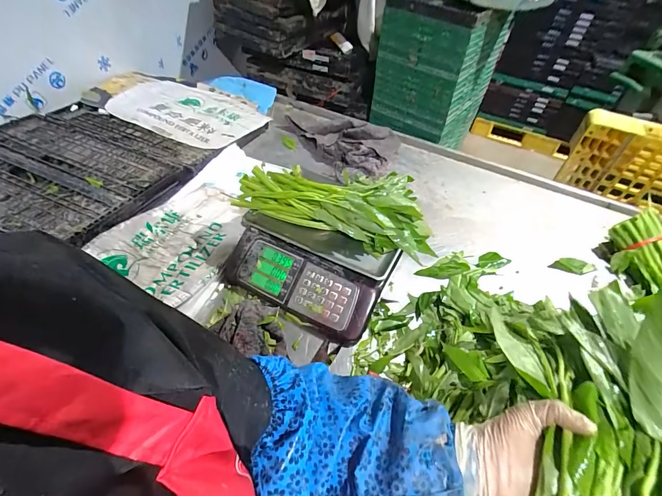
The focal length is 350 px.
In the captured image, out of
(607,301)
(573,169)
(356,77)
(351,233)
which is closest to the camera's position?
(607,301)

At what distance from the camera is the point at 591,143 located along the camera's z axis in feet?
4.086

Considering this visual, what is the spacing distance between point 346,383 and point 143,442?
0.225m

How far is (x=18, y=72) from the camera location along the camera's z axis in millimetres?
1154

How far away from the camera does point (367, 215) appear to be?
734 millimetres

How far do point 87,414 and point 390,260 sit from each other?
638 millimetres

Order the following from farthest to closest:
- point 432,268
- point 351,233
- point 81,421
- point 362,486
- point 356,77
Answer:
1. point 356,77
2. point 432,268
3. point 351,233
4. point 362,486
5. point 81,421

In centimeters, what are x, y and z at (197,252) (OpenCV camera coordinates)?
(-31.4, 1.2, 82.5)

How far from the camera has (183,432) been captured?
19.2cm

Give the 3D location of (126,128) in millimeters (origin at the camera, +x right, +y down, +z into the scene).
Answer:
(-670, -393, 1146)

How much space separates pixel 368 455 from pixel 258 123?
3.785ft

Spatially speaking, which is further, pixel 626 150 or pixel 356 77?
pixel 356 77

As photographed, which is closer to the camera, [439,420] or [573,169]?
[439,420]

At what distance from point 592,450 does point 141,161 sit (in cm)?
113.1

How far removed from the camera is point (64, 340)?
0.515ft

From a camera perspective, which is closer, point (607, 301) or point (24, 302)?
point (24, 302)

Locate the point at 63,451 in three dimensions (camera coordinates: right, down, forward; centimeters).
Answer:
(-11.7, 8.9, 15.4)

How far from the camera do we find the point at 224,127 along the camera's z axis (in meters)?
1.186

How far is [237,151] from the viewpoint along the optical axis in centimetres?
114.2

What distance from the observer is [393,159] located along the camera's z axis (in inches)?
48.20

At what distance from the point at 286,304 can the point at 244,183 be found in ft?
0.964

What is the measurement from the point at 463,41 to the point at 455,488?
1615 mm

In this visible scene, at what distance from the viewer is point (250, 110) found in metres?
1.348
